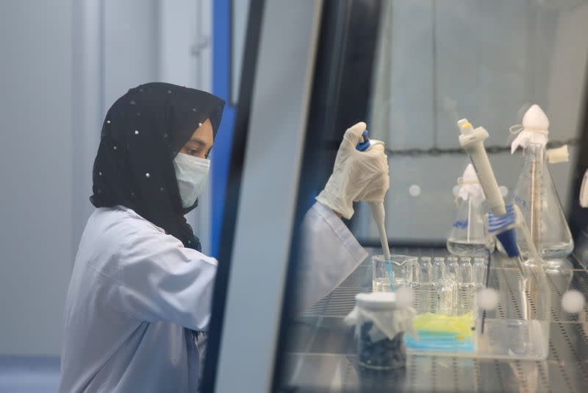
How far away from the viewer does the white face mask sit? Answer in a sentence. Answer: The estimated depth of the white face mask from the camera is 2.04 metres.
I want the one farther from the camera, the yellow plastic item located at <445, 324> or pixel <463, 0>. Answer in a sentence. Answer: Of the yellow plastic item located at <445, 324> and pixel <463, 0>, the more remote from the camera is pixel <463, 0>.
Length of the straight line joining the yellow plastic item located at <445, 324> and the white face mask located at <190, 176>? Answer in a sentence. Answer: The 3D distance between the yellow plastic item located at <445, 324> and the white face mask located at <190, 176> comes to 0.76 metres.
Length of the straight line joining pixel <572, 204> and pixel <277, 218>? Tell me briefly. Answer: As the crow flies, pixel <572, 204> to pixel <277, 218> is 1.24 metres.
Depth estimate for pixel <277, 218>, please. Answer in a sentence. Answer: In this image, the depth of pixel <277, 218> is roughly 1.27 metres.
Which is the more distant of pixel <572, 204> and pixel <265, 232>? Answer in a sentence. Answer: Between pixel <572, 204> and pixel <265, 232>, the more distant from the lens is pixel <572, 204>.
